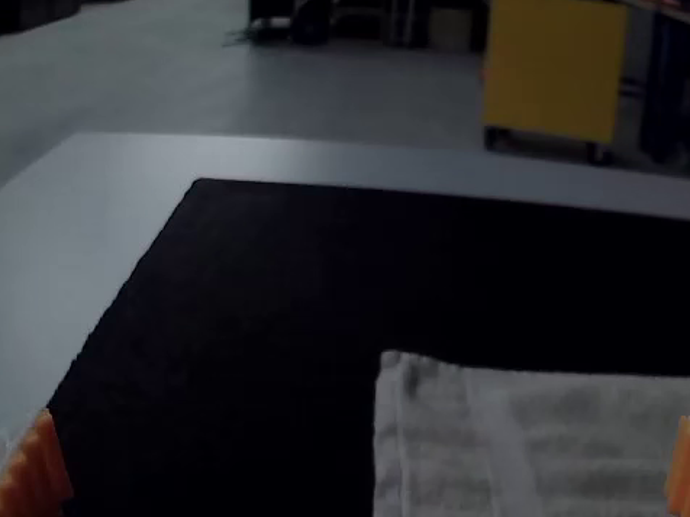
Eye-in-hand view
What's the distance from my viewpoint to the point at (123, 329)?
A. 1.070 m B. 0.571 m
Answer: B.
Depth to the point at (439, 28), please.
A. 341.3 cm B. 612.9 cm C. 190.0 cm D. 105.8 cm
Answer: B.
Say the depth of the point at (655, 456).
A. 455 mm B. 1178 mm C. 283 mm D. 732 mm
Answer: A.
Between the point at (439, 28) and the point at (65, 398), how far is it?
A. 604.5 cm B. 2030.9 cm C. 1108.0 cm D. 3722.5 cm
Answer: A.
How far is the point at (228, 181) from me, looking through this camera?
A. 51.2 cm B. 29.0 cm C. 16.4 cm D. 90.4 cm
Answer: D.
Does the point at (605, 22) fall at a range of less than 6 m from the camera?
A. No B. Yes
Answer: B.
